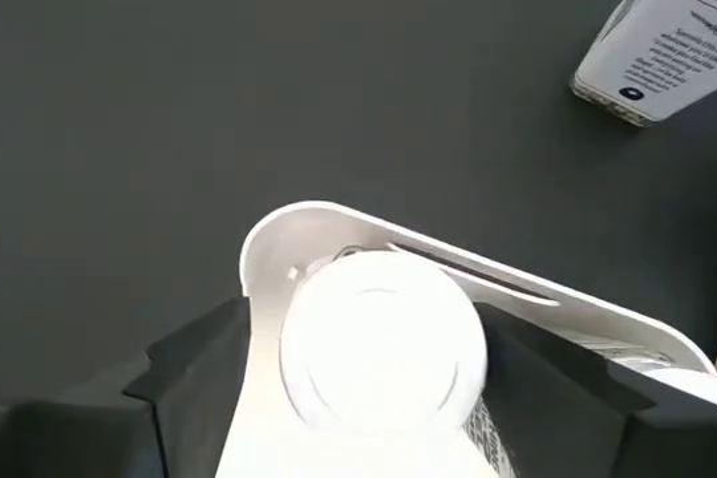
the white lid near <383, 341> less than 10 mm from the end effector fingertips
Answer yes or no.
no
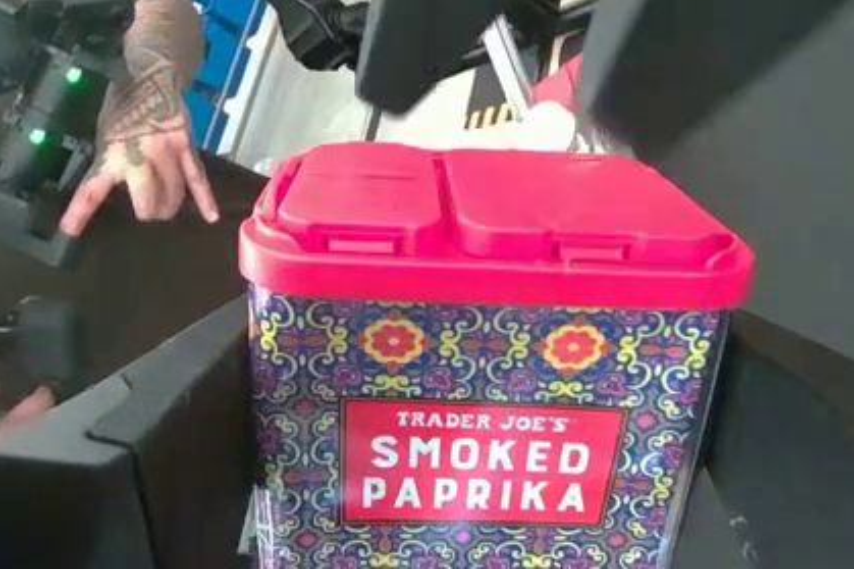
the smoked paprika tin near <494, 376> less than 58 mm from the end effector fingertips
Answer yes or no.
yes
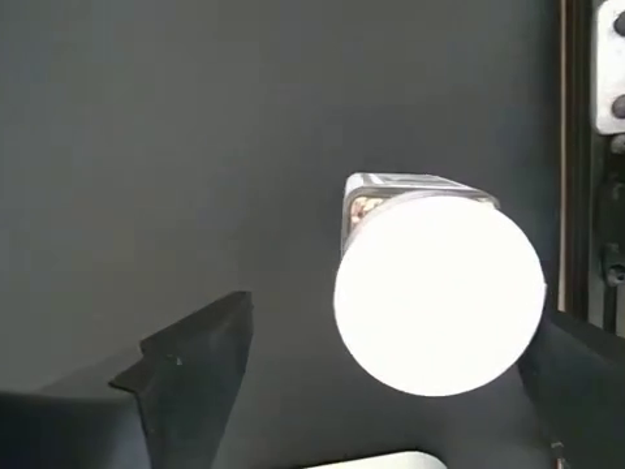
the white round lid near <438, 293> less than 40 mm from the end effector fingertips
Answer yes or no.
yes
